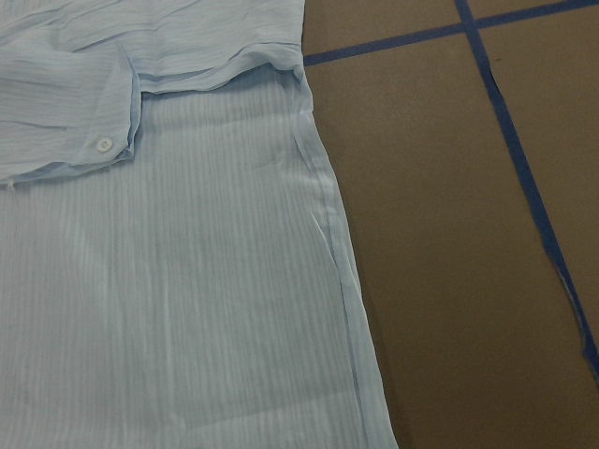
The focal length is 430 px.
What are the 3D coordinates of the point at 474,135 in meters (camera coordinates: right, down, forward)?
(0.127, -0.064, 0.314)

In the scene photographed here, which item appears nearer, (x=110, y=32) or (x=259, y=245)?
(x=259, y=245)

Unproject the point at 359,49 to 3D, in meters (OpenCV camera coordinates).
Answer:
(0.048, -0.142, 0.353)

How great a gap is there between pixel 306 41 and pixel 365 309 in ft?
0.74

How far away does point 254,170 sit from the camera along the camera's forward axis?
0.33 metres

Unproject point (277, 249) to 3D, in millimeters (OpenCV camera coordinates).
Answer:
(-16, 18, 303)

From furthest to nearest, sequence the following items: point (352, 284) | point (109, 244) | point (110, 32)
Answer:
point (110, 32) > point (109, 244) > point (352, 284)

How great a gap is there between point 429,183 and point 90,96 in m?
0.28

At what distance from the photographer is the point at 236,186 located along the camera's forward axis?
32.4 cm

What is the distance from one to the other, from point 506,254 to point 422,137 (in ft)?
0.34

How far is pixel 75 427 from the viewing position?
0.918 feet

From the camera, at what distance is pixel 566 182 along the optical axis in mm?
294

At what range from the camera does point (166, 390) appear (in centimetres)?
28.1

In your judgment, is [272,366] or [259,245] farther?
[259,245]

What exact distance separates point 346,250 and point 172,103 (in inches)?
7.47

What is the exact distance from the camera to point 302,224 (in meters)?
0.31

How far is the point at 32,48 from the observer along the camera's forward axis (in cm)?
39.4

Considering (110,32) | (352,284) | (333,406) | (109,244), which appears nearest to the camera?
(333,406)

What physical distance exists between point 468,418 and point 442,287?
7.8 cm

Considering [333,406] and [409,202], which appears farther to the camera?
[409,202]

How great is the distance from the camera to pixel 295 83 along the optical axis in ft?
1.12

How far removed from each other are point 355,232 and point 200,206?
0.12 meters

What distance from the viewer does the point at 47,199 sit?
13.39 inches
